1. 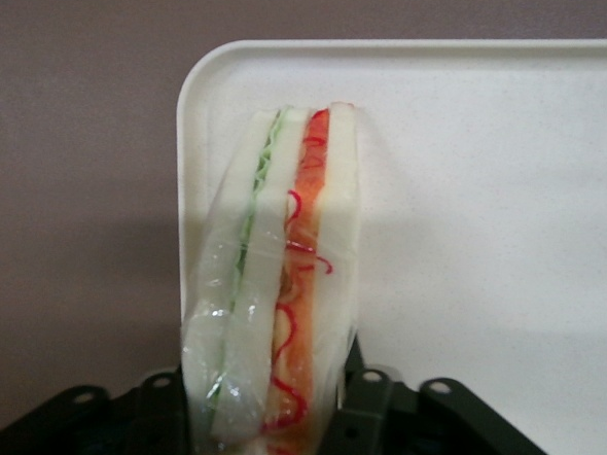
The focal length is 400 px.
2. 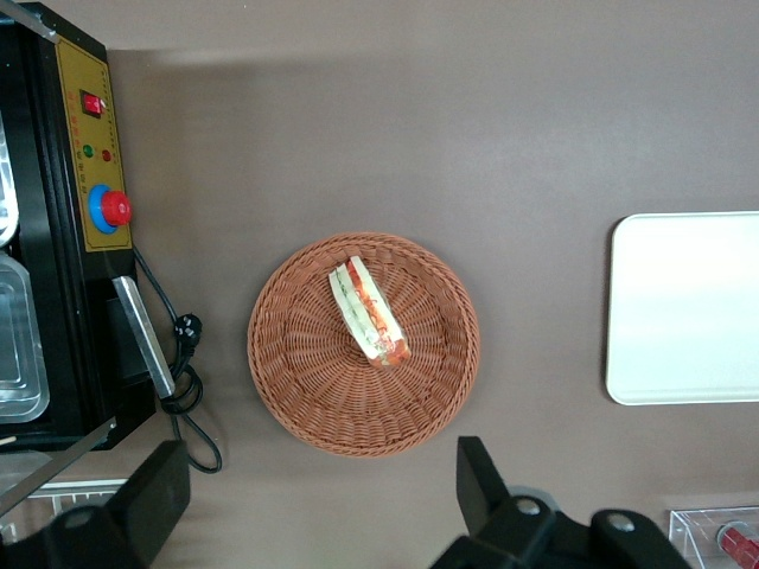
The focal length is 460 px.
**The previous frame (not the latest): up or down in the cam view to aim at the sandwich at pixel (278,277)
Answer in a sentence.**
Aiming the end effector at the sandwich at pixel (278,277) requires, in the camera image, a move up.

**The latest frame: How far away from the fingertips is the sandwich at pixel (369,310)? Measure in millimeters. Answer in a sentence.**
The sandwich at pixel (369,310) lies roughly 363 mm from the fingertips.

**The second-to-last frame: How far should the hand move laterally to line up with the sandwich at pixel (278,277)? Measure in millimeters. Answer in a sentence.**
Compared with the fingertips, the sandwich at pixel (278,277) sits off to the side by 4 mm to the left.

